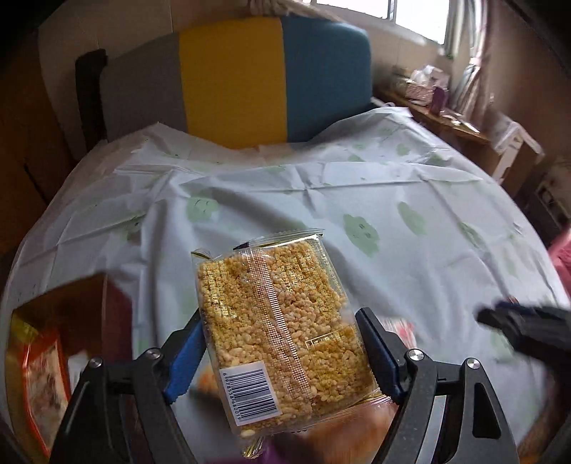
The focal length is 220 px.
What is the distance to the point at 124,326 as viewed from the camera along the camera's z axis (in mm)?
159

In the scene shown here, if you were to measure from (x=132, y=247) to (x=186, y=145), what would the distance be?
495 mm

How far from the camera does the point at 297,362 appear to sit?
3.37 inches

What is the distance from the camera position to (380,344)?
7.9cm

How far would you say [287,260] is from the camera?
112mm

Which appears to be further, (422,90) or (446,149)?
(422,90)

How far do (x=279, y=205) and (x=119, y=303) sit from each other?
0.219m

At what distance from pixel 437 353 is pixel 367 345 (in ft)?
0.520

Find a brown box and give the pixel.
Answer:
(68, 343)

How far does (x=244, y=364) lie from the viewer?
0.273ft

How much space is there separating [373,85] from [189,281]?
4.221 ft

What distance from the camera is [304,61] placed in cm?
57.6

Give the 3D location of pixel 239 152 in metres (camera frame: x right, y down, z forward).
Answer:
(-0.161, -0.342, 0.722)

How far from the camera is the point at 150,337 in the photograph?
177mm

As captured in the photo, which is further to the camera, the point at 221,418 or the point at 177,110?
the point at 177,110

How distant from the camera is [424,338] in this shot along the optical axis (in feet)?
0.593

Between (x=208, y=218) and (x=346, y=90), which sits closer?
(x=208, y=218)

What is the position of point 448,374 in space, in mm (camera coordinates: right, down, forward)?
(62, 48, 55)
